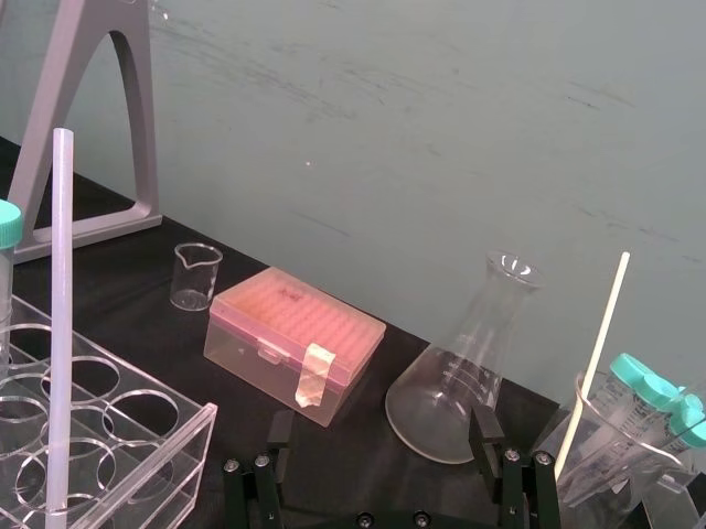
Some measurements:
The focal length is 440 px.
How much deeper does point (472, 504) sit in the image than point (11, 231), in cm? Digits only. 10
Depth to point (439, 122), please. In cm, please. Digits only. 63
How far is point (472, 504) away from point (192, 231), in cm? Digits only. 40
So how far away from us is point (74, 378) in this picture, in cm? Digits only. 27
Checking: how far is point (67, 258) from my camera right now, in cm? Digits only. 17
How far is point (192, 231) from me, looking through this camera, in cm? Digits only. 50
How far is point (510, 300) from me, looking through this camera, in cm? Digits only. 28
